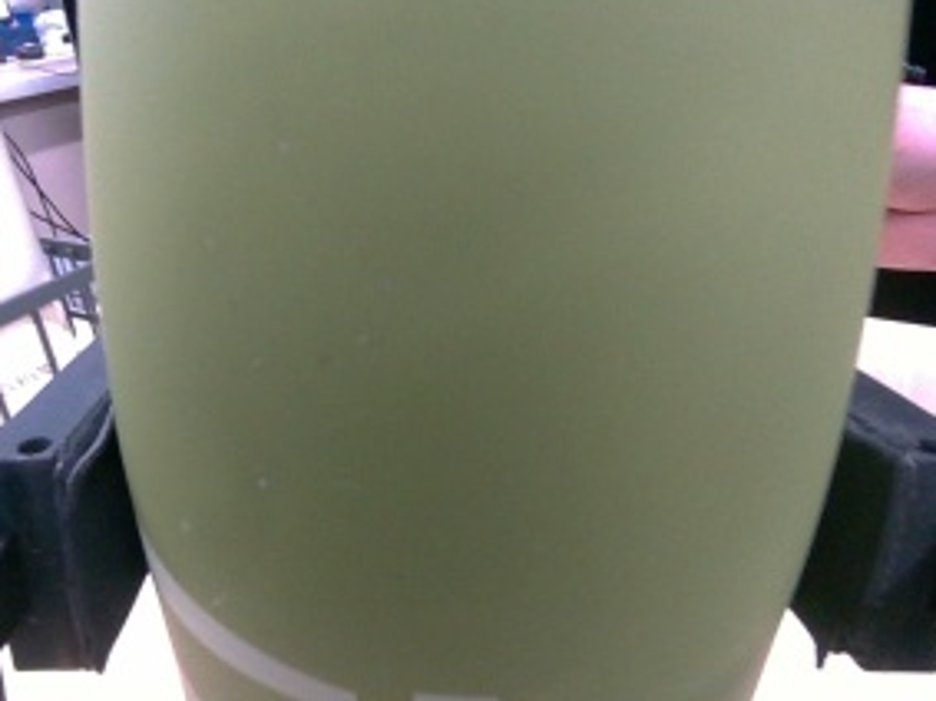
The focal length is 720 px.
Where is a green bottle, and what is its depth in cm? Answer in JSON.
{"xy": [494, 239], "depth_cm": 4.5}
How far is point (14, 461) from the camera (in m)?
0.068
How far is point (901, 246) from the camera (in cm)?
27.2
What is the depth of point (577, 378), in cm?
4.8
